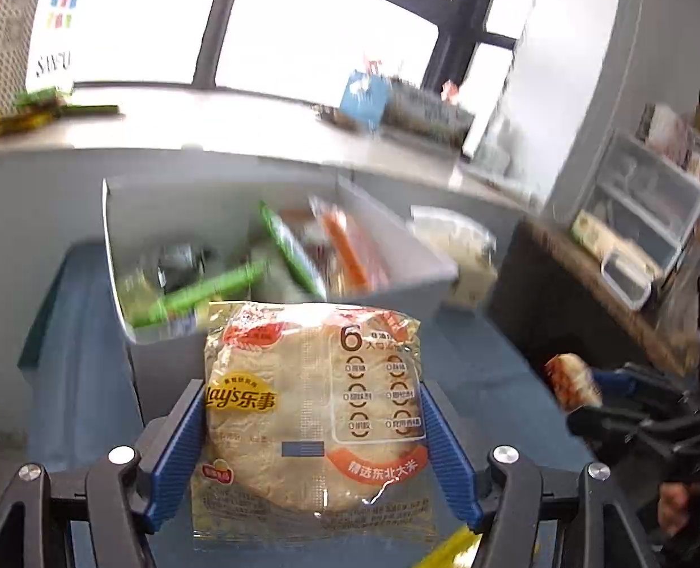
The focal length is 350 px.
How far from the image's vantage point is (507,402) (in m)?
0.377

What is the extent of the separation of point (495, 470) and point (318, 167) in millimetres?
444

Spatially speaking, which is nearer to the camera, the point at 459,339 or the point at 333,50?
the point at 459,339

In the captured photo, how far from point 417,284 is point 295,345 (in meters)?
0.187

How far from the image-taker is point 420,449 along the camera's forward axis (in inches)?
3.91

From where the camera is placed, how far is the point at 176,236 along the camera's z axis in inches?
13.13

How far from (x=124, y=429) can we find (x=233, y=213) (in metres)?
0.251

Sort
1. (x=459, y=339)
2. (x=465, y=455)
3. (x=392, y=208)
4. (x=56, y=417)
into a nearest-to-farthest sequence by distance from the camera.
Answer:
1. (x=465, y=455)
2. (x=56, y=417)
3. (x=459, y=339)
4. (x=392, y=208)

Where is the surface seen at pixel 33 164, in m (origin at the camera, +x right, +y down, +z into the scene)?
(-0.368, -0.148, 0.264)

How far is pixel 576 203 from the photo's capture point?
0.747m

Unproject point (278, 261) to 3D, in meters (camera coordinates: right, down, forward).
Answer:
(-0.070, -0.022, 0.338)

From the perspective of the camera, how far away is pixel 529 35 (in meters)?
0.693

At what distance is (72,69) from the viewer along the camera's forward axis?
0.518 m

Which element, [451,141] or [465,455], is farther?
[451,141]

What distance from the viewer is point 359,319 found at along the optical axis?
4.97 inches

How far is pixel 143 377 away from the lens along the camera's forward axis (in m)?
0.162

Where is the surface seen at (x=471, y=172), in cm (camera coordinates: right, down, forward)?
(31.0, -27.9, 81.2)

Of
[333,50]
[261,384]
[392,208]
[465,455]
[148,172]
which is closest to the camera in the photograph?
[465,455]

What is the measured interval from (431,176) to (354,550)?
59.0 centimetres

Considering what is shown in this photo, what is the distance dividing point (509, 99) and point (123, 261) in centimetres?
97.6

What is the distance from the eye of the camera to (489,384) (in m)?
0.393

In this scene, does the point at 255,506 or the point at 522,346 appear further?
the point at 522,346

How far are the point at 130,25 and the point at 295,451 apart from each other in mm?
1002
